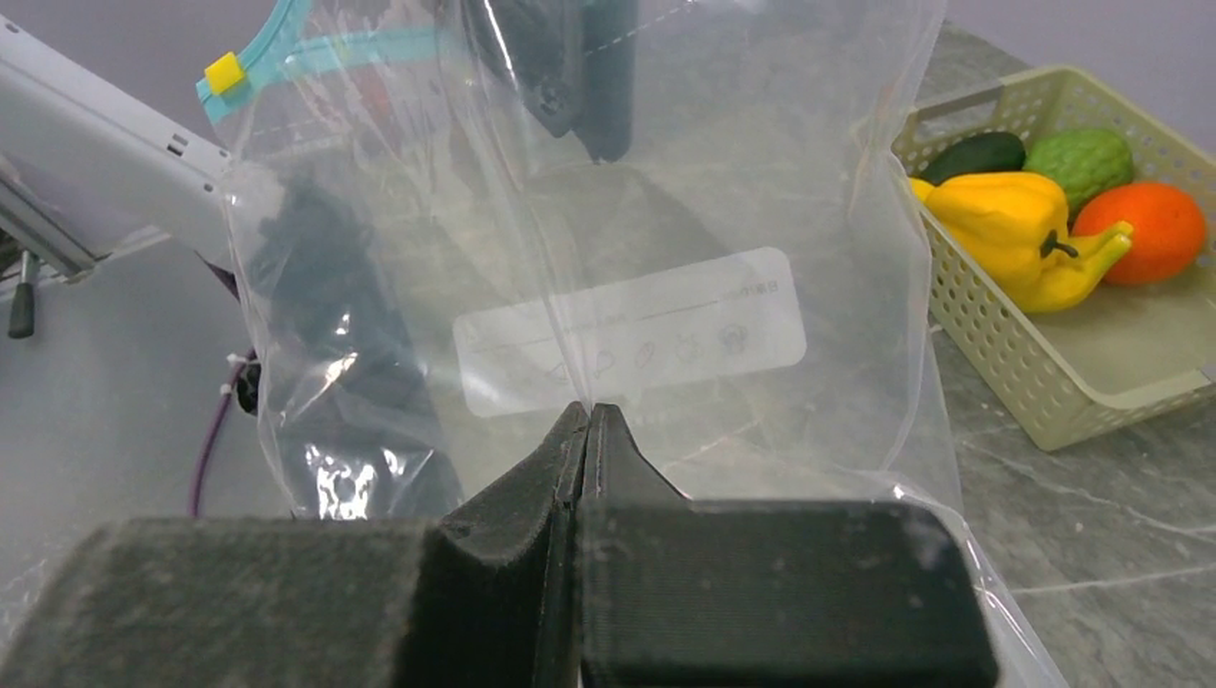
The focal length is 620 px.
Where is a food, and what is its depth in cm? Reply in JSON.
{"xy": [1155, 207], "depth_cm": 43.3}
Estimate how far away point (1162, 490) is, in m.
0.394
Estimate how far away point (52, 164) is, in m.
0.353
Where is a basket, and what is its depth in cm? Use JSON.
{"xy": [1096, 366], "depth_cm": 44.6}
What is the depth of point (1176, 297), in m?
0.469
